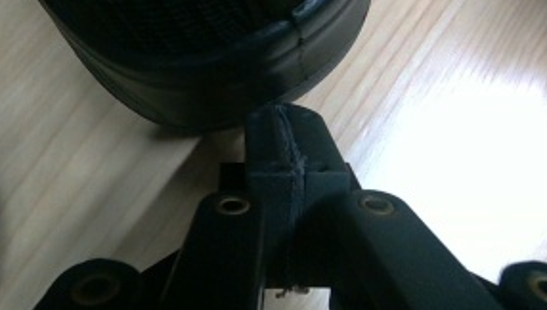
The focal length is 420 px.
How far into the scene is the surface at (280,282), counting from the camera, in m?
0.085
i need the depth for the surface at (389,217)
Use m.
0.073
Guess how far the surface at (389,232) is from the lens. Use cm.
6.9
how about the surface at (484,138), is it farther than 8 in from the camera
no
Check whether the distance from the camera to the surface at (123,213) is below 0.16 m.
yes
